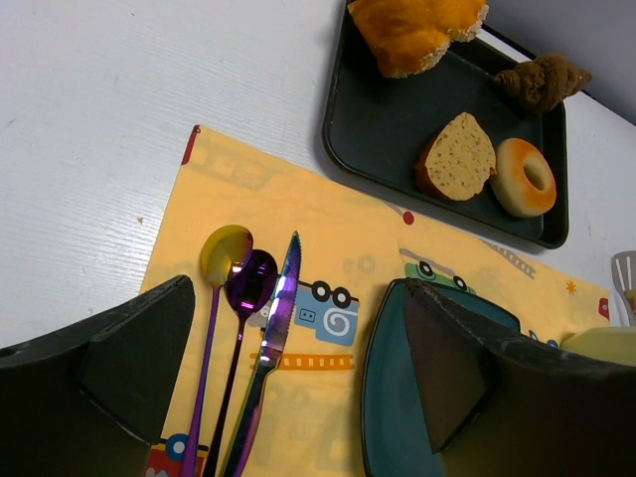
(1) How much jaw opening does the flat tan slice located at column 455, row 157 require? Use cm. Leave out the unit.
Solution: 7.9
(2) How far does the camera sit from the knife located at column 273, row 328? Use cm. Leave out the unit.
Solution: 32.2
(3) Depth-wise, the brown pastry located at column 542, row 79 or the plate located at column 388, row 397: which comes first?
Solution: plate
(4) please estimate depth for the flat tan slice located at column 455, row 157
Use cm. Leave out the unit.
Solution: 42.1
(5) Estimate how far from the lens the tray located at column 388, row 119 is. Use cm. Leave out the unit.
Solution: 42.0
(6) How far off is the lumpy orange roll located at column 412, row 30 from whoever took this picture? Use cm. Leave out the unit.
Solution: 34.9
